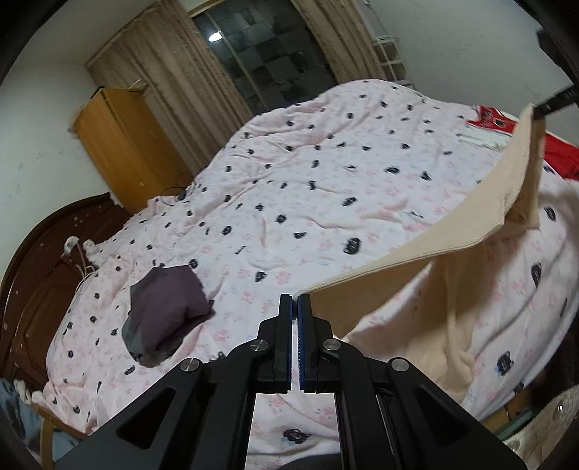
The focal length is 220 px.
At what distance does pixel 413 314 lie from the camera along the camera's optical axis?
20.4cm

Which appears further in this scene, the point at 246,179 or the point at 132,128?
the point at 132,128

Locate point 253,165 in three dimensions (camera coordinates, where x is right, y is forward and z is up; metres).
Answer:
(-0.154, 0.877, 0.328)

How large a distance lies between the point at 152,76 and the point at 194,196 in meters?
1.77

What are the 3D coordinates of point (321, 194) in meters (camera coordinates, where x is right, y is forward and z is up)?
(0.075, 0.523, 0.121)

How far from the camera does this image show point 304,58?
161.1 cm

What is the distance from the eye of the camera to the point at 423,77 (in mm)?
1315

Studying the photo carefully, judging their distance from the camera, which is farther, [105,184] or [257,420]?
[105,184]

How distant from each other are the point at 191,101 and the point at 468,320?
7.641 ft

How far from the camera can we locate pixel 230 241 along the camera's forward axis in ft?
1.80

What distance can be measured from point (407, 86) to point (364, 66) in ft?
1.53

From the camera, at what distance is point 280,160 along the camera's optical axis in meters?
0.86

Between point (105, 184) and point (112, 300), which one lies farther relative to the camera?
point (105, 184)

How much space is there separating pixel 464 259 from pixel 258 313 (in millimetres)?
282

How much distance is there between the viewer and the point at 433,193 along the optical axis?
322mm

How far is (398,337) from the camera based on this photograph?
197 millimetres

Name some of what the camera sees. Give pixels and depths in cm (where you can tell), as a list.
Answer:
- cream knit garment [449,224]
- folded dark purple garment [167,307]: 34.7 cm

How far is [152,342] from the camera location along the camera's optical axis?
30.9cm
